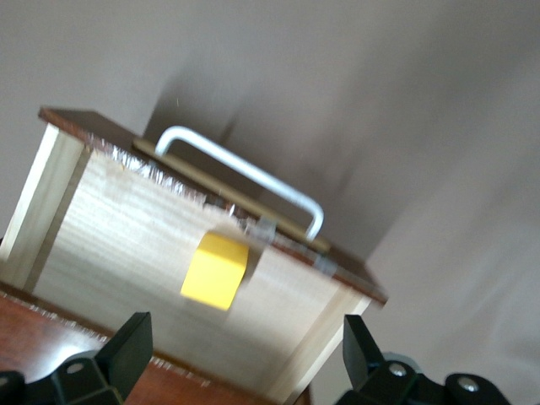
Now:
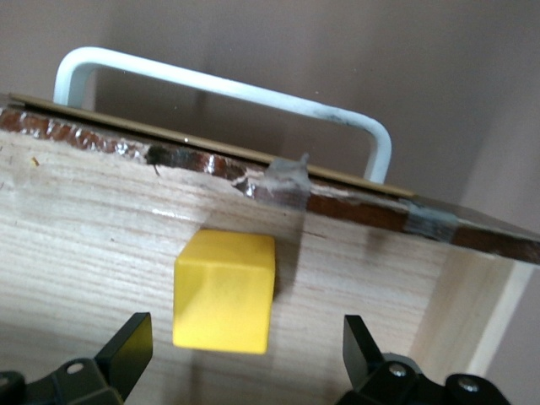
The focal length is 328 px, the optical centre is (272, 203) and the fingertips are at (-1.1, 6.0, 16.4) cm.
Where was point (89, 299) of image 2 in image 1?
[127, 253]
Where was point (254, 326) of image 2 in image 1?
[226, 294]
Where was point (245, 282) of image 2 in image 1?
[229, 270]
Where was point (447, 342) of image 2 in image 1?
[324, 331]
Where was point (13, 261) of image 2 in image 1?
[88, 218]
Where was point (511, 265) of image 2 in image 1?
[361, 296]
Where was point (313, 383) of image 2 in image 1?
[246, 337]
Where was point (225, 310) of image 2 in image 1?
[214, 281]
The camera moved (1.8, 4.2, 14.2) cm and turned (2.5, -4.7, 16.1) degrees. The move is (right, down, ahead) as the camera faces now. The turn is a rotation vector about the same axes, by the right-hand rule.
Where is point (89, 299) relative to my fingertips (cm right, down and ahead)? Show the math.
Same point in image 1: (127, 253)
Lens distortion: small
With the camera's turn undone = (127, 253) rotated by (-2.5, 4.7, -16.1) degrees = (177, 300)
Shift in x = 177 - 89 = 88 px
Pixels from centre = 177 - 272 = -95 px
Depth = (focal length · move right - pixels from centre · move ahead) / shift = (328 · 1.8 - (-95) · 14.2) / 88 = (590.4 - (-1349)) / 88 = 1939.4 / 88 = 22.0 cm
Right of the camera = (x - centre x) · depth / focal length = (89 - 272) · 22.0 / 328 = -12.3 cm
Down from the camera = (y - centre y) · depth / focal length = (299 - 203) · 22.0 / 328 = 6.4 cm
From the fingertips = (right, down, depth) - fingertips = (-12.3, 6.4, 22.0) - (-1.1, 6.0, 16.4) = (-11.2, 0.4, 5.6) cm
Between the fingers? no
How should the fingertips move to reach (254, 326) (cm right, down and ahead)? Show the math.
Same point in image 1: (226, 294)
Lens distortion: small
With the camera's turn undone = (226, 294) rotated by (-2.5, 4.7, -16.1) degrees = (282, 315)
Shift in x = 282 - 254 = 28 px
Pixels from centre = 282 - 272 = 10 px
Depth = (focal length · move right - pixels from centre · move ahead) / shift = (328 · 1.8 - 10 · 14.2) / 28 = (590.4 - 142) / 28 = 448.4 / 28 = 16.0 cm
Right of the camera = (x - centre x) · depth / focal length = (254 - 272) · 16.0 / 328 = -0.9 cm
Down from the camera = (y - centre y) · depth / focal length = (326 - 203) · 16.0 / 328 = 6.0 cm
From the fingertips = (right, down, depth) - fingertips = (-0.9, 6.0, 16.0) - (-1.1, 6.0, 16.4) = (0.2, 0.0, -0.4) cm
Between the fingers? yes
